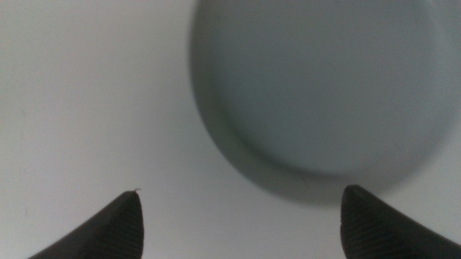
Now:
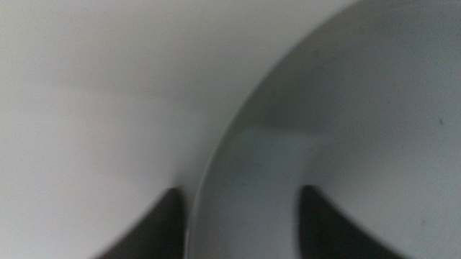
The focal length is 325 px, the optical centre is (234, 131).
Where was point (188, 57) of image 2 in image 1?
out of view
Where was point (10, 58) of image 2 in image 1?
out of view
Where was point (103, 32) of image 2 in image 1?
out of view
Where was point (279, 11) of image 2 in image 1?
out of view
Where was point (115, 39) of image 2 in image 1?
out of view
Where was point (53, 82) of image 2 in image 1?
out of view
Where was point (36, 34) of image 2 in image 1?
out of view
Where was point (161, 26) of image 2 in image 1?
out of view
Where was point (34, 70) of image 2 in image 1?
out of view
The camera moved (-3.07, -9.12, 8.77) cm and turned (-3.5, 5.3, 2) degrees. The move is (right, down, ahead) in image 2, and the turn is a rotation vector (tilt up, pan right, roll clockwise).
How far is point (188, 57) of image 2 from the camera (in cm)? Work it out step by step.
In image 1: out of view, so can't triangulate
Estimated depth ≈ 10.8 cm
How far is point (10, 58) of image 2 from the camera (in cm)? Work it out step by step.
In image 1: out of view, so can't triangulate
Estimated depth ≈ 10.4 cm
